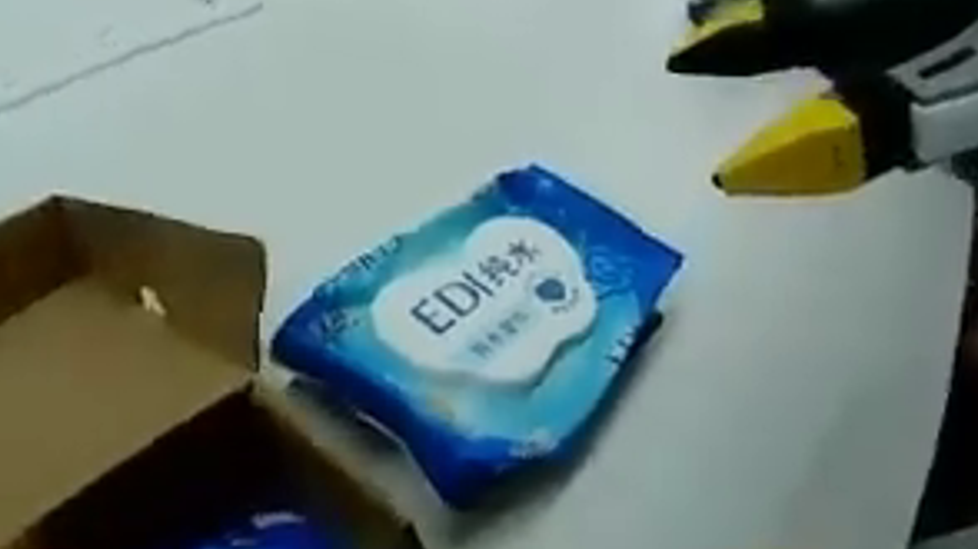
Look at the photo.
Ignore everything else; how wide is the blue soft pack located at <487, 327>? A rough figure will do.

Width-wise, the blue soft pack located at <487, 327> comes in at 12 centimeters.

The box and the blue soft pack located at <487, 327>: which of them is farther from the lens?

Comparing the blue soft pack located at <487, 327> and the box, the more distant object is the blue soft pack.

distance from the box located at <44, 394> to the blue soft pack located at <487, 327>? A rough figure will do.

In the real scene, the box located at <44, 394> and the blue soft pack located at <487, 327> are separated by 17 centimeters, point to point.

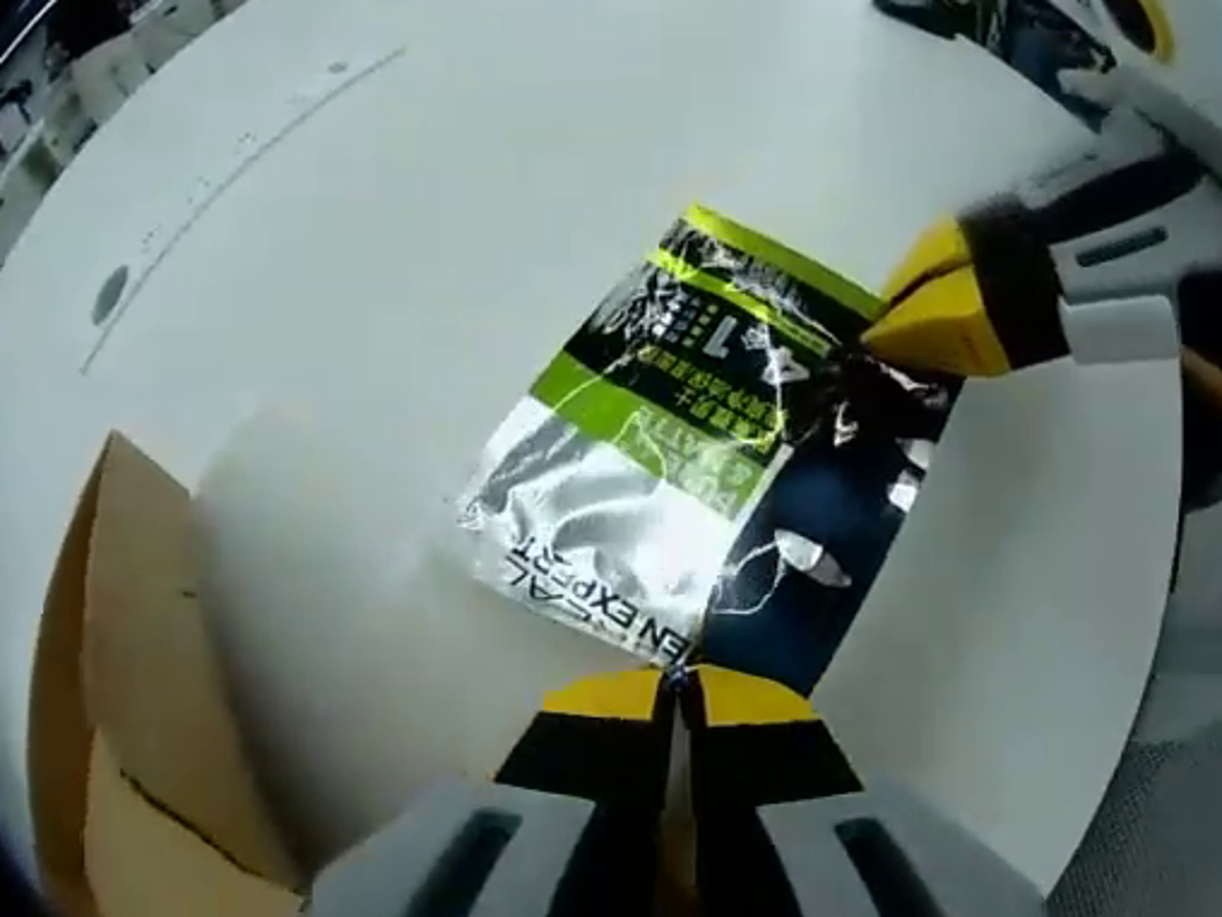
Ignore everything else; how wide is the foil packet? A rough figure will do.

Width-wise, the foil packet comes in at 7 centimeters.

